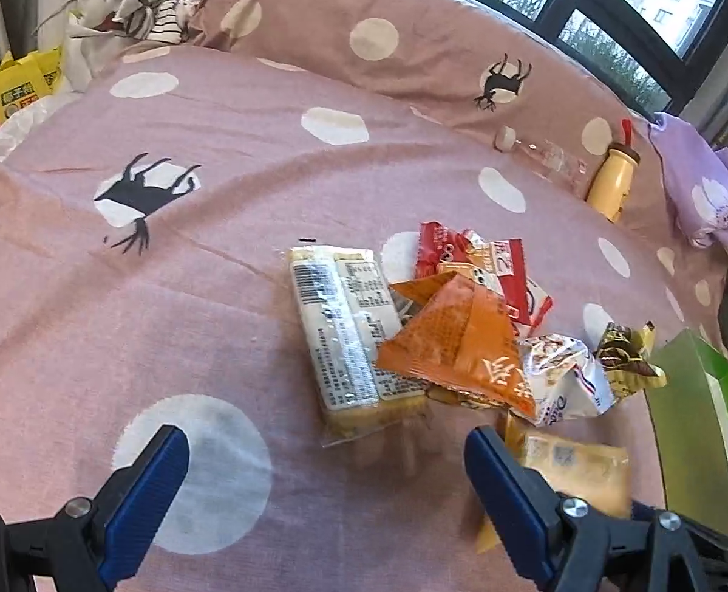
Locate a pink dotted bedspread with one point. (x=87, y=309)
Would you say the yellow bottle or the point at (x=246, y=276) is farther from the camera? the yellow bottle
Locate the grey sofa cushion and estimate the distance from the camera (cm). no grey sofa cushion in this image
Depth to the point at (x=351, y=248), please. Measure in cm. 22.6 centimeters
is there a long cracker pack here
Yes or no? yes
